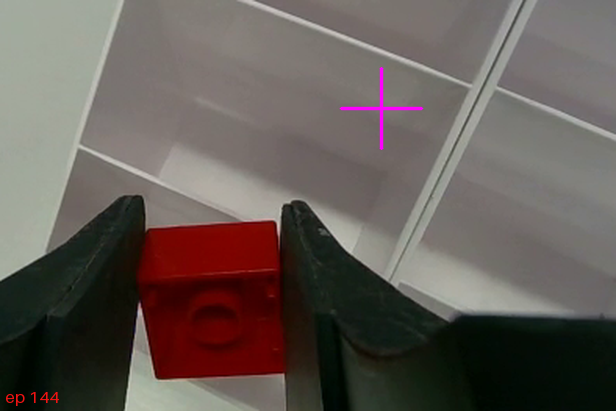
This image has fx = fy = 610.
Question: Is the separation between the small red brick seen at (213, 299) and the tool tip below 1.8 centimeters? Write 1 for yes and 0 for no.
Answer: 0

